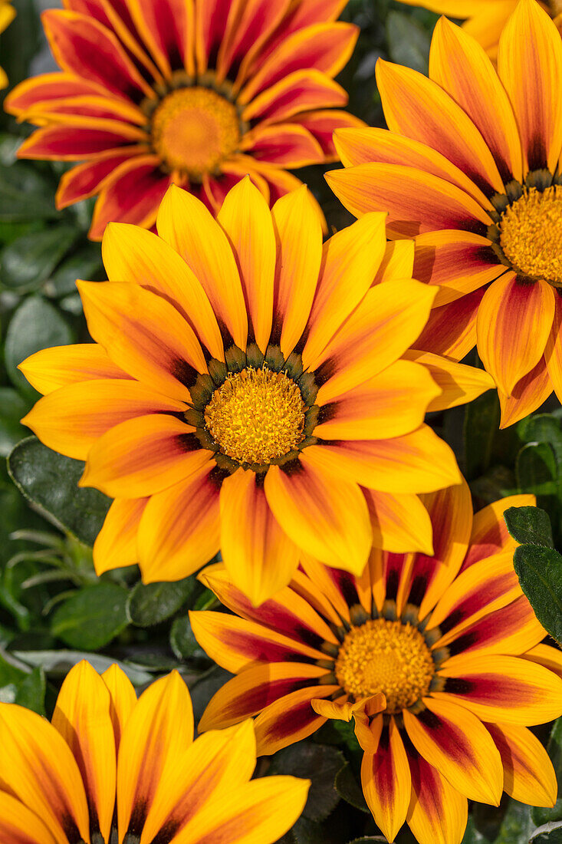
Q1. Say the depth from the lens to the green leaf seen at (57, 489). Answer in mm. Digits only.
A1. 263

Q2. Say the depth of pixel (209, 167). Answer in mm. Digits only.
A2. 291

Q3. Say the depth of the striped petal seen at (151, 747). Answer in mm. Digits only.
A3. 225

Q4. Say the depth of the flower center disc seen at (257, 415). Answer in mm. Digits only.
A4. 242

